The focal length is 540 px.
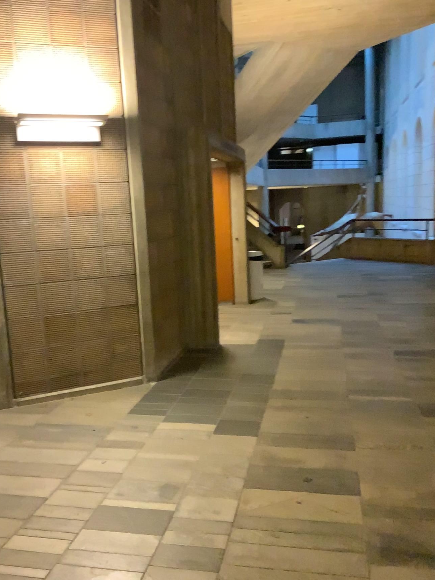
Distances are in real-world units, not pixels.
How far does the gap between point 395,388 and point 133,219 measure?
8.11ft

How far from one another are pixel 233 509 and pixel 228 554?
337mm

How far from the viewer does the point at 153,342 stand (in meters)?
4.74

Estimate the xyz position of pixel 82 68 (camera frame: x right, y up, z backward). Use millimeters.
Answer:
(-1027, 1688, -4066)

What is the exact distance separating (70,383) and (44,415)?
1.59 feet

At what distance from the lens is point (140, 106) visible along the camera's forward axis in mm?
4486

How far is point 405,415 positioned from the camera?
3.69m

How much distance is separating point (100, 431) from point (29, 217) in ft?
5.56

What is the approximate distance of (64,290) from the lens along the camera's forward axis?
4.24 meters

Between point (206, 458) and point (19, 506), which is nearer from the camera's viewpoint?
point (19, 506)

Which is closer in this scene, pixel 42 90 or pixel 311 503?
pixel 311 503

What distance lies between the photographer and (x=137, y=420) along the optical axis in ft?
12.4

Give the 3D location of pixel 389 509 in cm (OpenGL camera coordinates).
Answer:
(83, -105, -259)

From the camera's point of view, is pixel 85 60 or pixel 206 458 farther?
pixel 85 60

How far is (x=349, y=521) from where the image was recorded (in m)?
2.50

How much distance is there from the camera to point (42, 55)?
3.93 metres

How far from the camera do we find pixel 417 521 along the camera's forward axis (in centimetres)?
249

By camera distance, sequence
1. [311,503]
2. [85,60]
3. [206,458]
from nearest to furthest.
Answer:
[311,503], [206,458], [85,60]

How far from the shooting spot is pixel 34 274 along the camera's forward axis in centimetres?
413

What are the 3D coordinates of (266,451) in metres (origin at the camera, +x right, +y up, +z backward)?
(0.30, -0.97, -3.24)

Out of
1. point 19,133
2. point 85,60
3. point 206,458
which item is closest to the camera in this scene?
point 206,458

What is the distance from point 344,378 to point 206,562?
249 cm

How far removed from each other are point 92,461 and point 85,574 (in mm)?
1016
